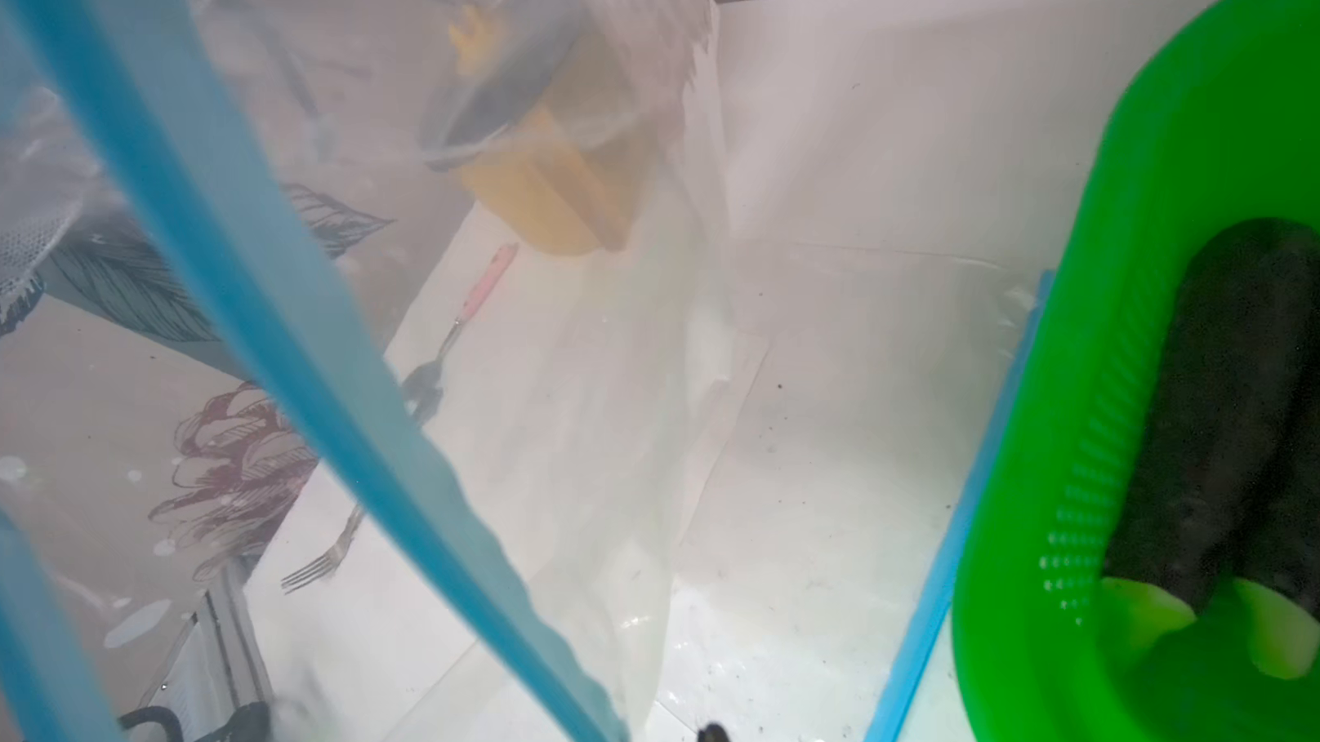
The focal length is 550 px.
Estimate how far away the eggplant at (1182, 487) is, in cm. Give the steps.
Actual span ≈ 15.6 cm
Edge pixels: (1120, 657), (1282, 219)
Span in pixels = √((1282 - 1120)² + (657 - 219)²) = 467 px
Distance from the camera = focal length · actual span / span in pixels = 550 · 15.6 / 467 = 18.4 cm
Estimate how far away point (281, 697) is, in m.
0.467
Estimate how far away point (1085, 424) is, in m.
0.165
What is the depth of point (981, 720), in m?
0.145
